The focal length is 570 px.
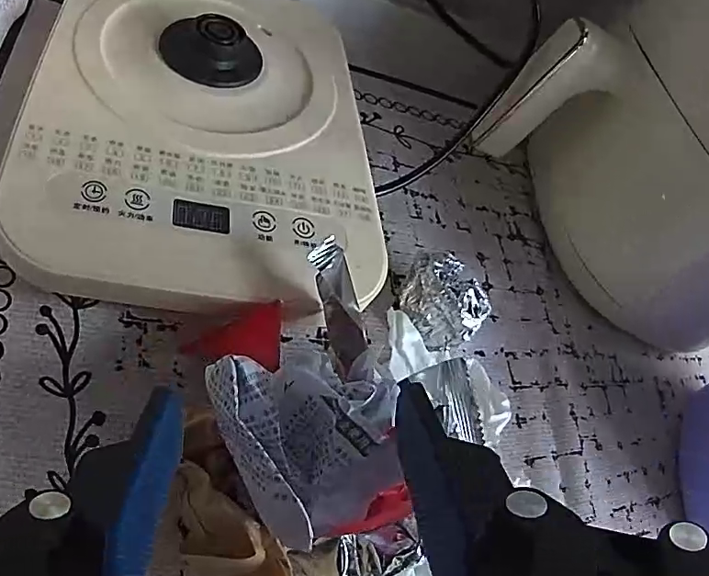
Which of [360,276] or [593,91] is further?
[593,91]

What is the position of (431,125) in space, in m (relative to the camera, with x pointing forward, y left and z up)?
(0.385, -0.055, 0.113)

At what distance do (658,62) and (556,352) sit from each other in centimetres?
18.6

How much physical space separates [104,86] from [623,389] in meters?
0.35

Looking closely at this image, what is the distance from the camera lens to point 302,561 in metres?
0.18

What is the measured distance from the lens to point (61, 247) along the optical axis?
0.18 metres

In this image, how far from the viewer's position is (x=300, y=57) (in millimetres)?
307

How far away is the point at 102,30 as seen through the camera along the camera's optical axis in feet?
0.81

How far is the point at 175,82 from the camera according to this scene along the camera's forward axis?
0.25 metres

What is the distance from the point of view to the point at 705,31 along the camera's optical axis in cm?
25.3

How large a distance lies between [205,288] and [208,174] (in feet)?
0.19

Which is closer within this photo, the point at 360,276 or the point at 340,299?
the point at 340,299

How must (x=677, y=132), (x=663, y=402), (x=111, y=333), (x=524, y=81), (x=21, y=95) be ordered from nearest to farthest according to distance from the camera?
1. (x=111, y=333)
2. (x=21, y=95)
3. (x=677, y=132)
4. (x=524, y=81)
5. (x=663, y=402)

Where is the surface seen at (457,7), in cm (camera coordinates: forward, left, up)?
(37.2, -8.0, 20.1)

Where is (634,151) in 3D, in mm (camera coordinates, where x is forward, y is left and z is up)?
(302, -169, 78)

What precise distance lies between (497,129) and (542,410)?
0.559 feet

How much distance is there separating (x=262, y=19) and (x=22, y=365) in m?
0.24

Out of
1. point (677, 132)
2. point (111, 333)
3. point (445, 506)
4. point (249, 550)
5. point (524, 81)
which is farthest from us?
point (524, 81)

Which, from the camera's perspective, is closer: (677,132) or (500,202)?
(677,132)

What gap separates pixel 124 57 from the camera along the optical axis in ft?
0.80

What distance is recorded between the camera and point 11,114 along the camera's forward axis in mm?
229

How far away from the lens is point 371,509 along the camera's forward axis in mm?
155

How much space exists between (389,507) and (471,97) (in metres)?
0.35
